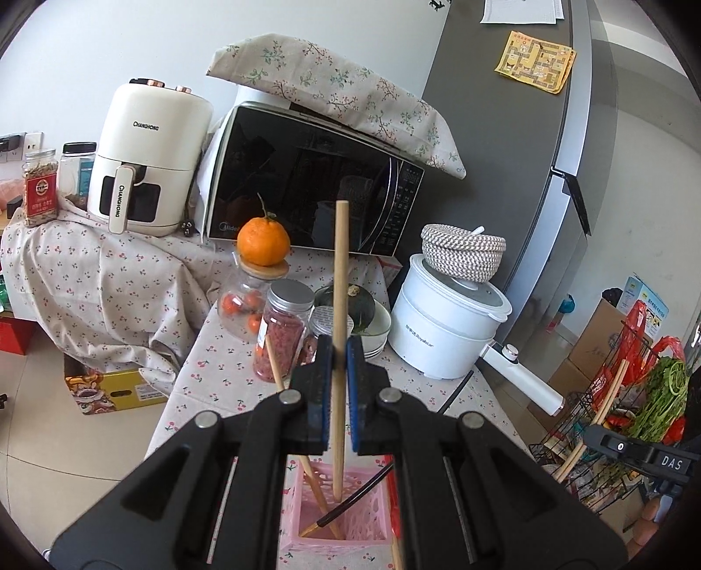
What distance is the black chopstick seen at x=350, y=504 from the camera at?
Answer: approx. 16.8cm
How far off is the cherry-print tabletop seen at x=210, y=394 from the black chopstick seen at x=350, y=504?
Answer: approx. 22.7cm
What depth does the camera see the wooden chopstick seen at x=339, y=307 at?
Answer: approx. 13.2cm
Of the surface at x=184, y=323 and the surface at x=156, y=179, is the latter farther from the camera? Write 1 for yes and 0 for no.
Answer: 0
How far from the surface at x=157, y=130 is the wooden chopstick seen at x=339, y=307?
Answer: approx. 46.7cm
Ranking the surface at x=456, y=250 and the cherry-print tabletop seen at x=210, y=394 by distance from the camera, which comes out farther?
Answer: the surface at x=456, y=250
What's the camera depth reading for the surface at x=143, y=134?
Answer: approx. 32.9cm
At what distance from the camera does the surface at x=449, y=389 appear?
Answer: approx. 46.2cm
